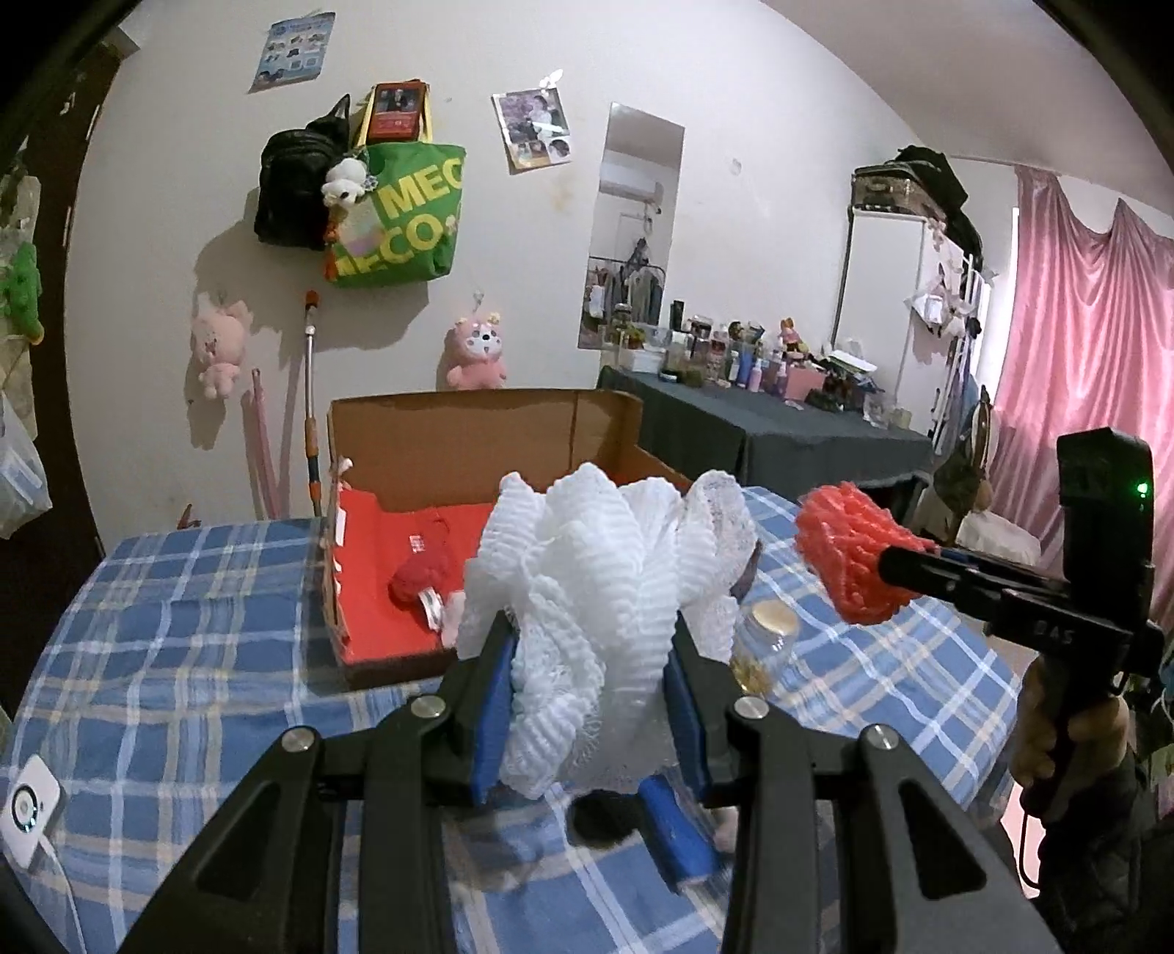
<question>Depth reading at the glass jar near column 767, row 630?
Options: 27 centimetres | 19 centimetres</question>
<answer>27 centimetres</answer>
